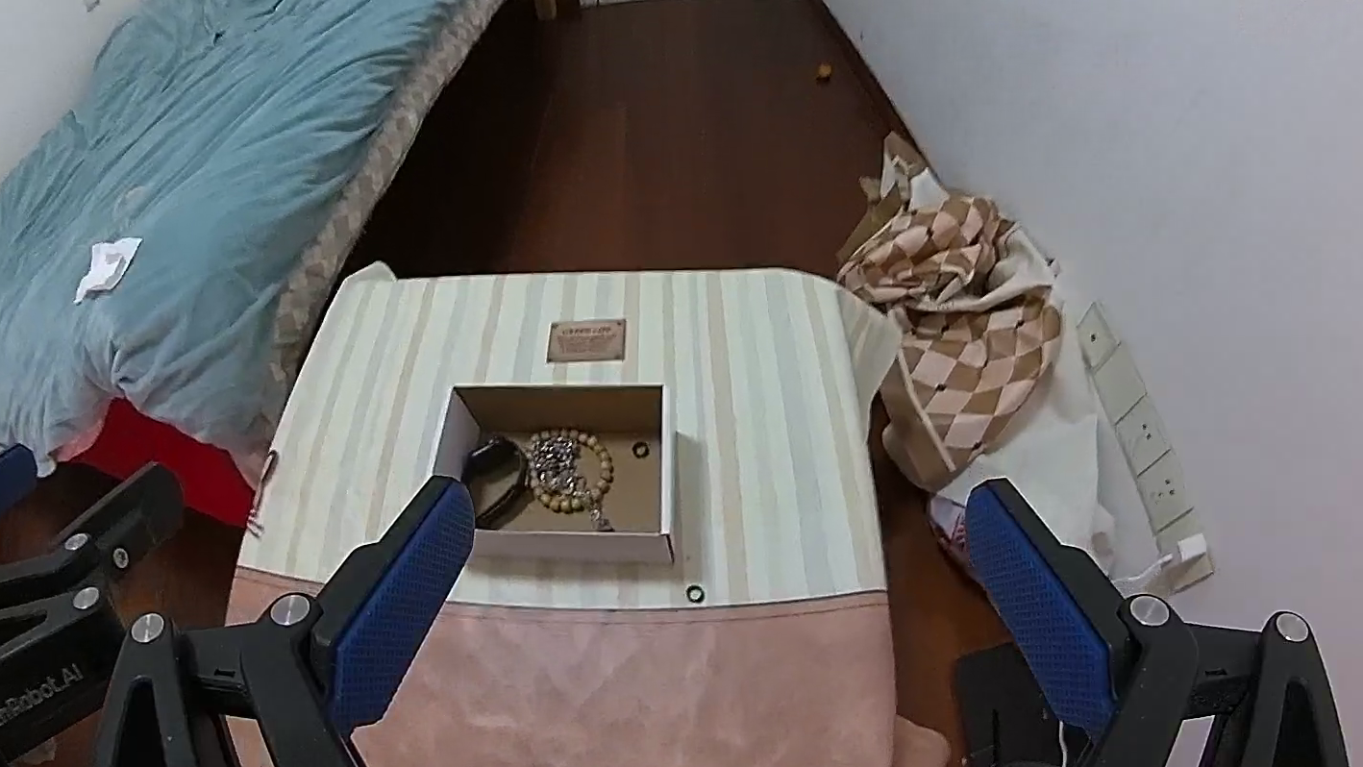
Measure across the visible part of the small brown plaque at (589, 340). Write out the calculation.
True size ≈ 7.4 cm
Opposite edges: (549, 343), (625, 339)
Apparent size = √((625 − 549)² + (343 − 339)²) = 76 px
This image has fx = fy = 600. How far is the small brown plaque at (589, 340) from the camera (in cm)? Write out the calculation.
Depth = focal length × true size ÷ apparent size = 600 × 7.4 ÷ 76 = 58.4 cm
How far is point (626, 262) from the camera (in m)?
1.25
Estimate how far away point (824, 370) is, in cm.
53.7
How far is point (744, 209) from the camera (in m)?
1.37
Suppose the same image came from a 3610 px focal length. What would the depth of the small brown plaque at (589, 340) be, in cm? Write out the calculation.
Depth = focal length × true size ÷ apparent size = 3610 × 7.4 ÷ 76 = 351.5 cm
